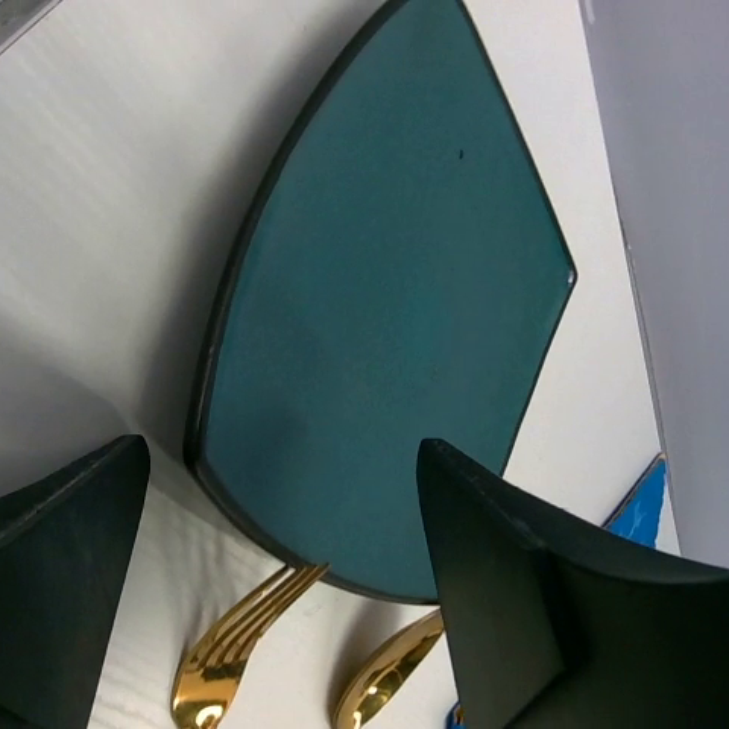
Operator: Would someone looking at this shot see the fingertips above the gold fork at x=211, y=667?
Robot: yes
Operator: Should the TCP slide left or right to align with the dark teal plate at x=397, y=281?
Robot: right
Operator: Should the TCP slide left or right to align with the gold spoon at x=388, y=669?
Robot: right
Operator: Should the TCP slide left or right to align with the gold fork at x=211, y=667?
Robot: left
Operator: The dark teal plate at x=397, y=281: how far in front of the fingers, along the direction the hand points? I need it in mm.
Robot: 69
